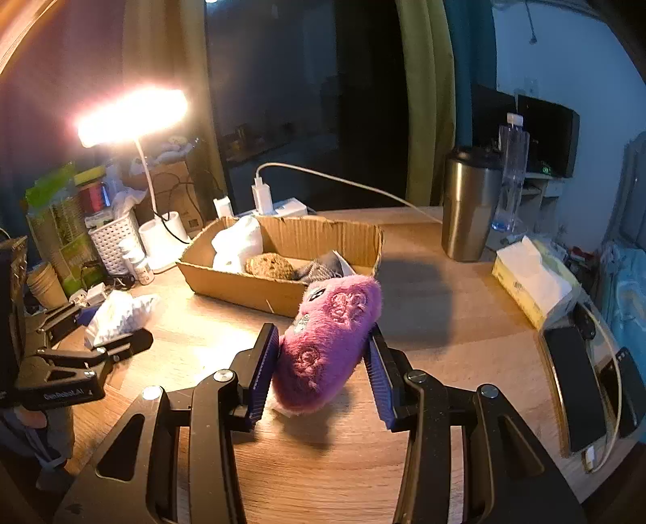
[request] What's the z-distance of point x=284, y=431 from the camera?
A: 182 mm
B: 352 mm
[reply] A
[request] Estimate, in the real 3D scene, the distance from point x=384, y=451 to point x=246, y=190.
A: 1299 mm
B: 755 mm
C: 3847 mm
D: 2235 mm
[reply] B
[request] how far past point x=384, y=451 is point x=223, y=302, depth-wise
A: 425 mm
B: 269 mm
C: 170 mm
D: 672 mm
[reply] C
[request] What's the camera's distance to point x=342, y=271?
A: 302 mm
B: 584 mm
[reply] A
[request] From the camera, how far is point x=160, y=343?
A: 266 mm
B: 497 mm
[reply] A
